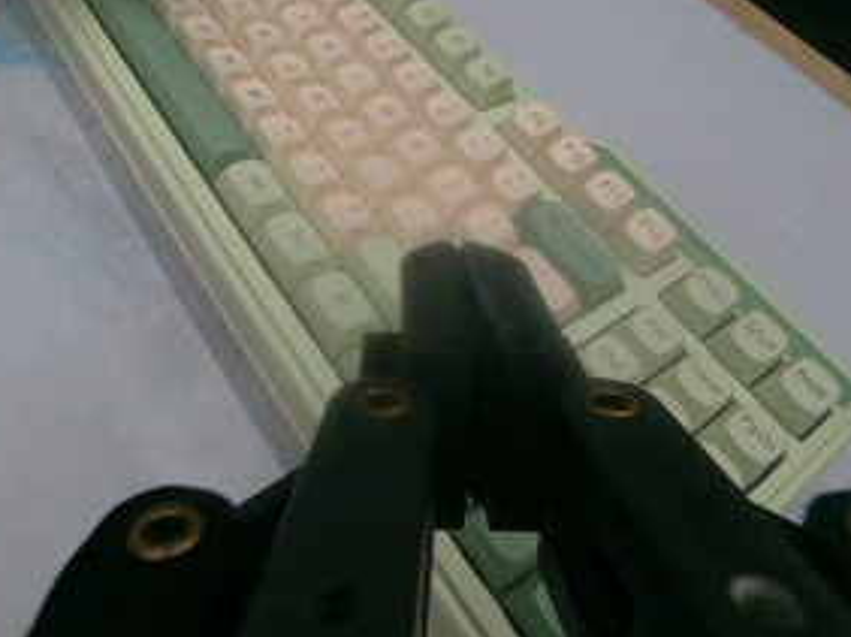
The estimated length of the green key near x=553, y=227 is 3.6cm.
